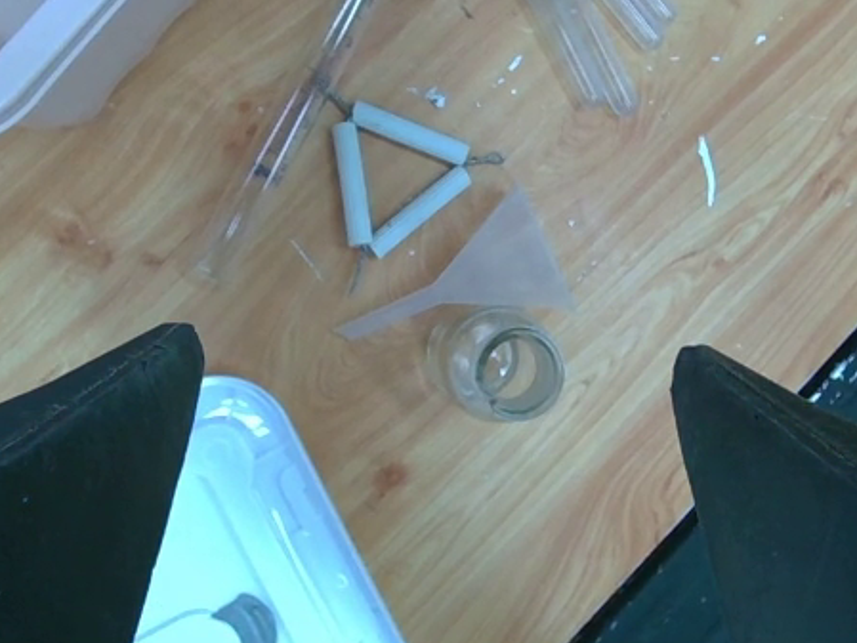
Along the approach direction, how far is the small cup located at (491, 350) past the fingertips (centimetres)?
8.2 centimetres more.

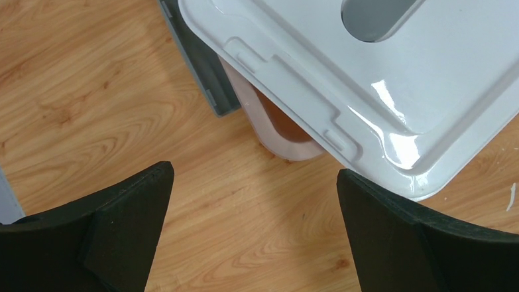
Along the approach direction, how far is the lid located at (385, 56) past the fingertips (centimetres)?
6.4 centimetres more.

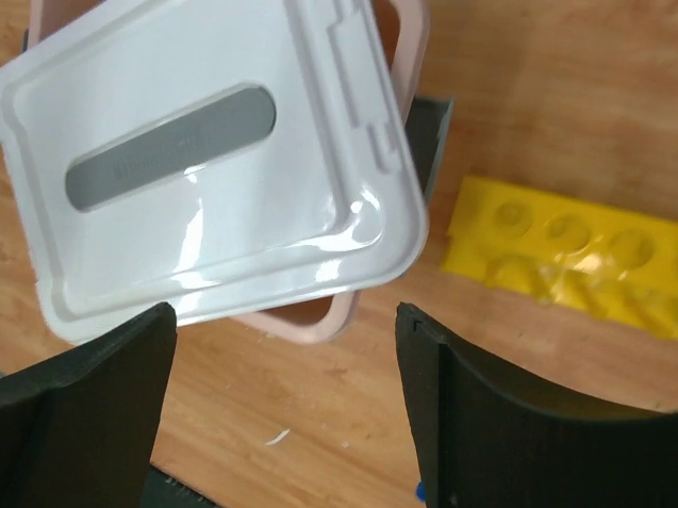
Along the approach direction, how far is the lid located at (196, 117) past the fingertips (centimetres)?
15.4 centimetres more.

